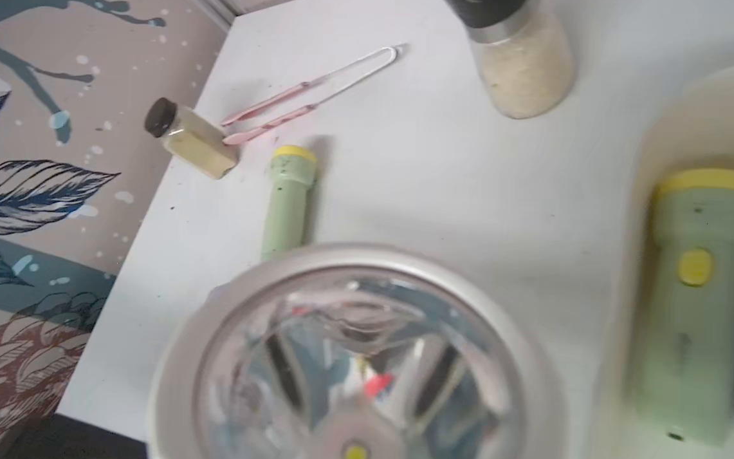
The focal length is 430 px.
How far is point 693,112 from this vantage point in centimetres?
22.0

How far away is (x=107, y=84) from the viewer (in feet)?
2.068

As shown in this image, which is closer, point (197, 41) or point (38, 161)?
point (38, 161)

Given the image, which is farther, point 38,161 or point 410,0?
point 38,161

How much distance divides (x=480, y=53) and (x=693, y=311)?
0.633 ft

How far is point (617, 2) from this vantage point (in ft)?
1.107

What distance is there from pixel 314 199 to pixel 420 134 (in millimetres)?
123

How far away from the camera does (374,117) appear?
1.436 feet

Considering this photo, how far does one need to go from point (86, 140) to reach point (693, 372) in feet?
2.365

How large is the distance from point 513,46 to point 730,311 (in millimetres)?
184

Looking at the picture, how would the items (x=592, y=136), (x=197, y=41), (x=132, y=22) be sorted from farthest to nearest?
(x=197, y=41), (x=132, y=22), (x=592, y=136)

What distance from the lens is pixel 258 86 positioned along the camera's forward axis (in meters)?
0.586

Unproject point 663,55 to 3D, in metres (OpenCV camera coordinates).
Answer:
(0.201, -0.111, 0.304)

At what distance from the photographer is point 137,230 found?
0.693 metres

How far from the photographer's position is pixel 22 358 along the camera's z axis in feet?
1.947

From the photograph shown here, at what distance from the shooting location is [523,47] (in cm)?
29.1

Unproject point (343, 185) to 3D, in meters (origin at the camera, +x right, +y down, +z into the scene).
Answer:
(-0.024, -0.041, 0.427)

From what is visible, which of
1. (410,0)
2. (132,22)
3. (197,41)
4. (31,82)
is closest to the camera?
(410,0)

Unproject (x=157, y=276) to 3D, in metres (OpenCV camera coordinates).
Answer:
(-0.274, 0.057, 0.555)

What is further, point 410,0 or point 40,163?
point 40,163

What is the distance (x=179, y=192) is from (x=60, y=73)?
0.724 feet

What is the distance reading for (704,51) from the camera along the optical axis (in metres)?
0.290

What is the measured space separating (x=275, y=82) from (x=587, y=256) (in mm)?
432
